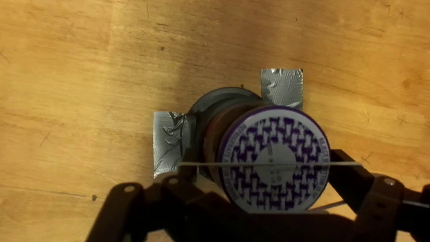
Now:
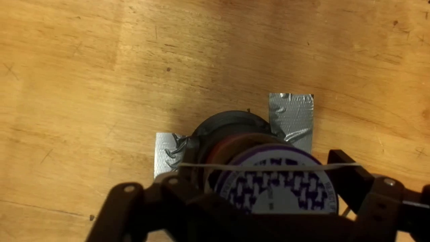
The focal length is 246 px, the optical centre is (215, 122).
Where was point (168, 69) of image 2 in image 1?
[162, 48]
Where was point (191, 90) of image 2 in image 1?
[185, 69]
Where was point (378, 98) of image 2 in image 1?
[363, 70]
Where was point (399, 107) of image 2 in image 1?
[382, 78]
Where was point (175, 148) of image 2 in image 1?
[173, 126]
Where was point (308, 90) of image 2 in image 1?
[297, 65]
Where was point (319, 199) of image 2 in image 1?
[314, 154]
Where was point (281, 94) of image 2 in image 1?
[272, 69]
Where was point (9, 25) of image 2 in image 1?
out of view
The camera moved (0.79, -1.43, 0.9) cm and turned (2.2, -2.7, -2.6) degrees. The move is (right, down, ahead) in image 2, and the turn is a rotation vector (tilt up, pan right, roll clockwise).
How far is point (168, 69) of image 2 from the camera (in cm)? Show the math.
Match in image 1: (162, 48)
Lens distortion: small
Without the rotation = (162, 48) rotated by (-2.2, 2.7, 2.6) degrees = (178, 57)
Shift in y = 57 − 69 = -12 px
Pixels from centre = 57 − 122 = -65 px
Depth = (focal length × move down − pixels from centre × move ahead) ÷ shift = (246 × (-1.43) − (-65) × 0.9) ÷ (-12) = (-351.78 − (-58.5)) ÷ (-12) = -293.28 ÷ (-12) = 24.4 cm
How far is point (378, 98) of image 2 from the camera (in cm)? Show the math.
Match in image 1: (363, 70)
Lens distortion: small
Without the rotation = (363, 70) rotated by (-2.2, 2.7, 2.6) degrees = (380, 86)
Shift in y = 86 − 98 = -12 px
Pixels from centre = 86 − 122 = -36 px
Depth = (focal length × move down − pixels from centre × move ahead) ÷ shift = (246 × (-1.43) − (-36) × 0.9) ÷ (-12) = (-351.78 − (-32.4)) ÷ (-12) = -319.38 ÷ (-12) = 26.6 cm
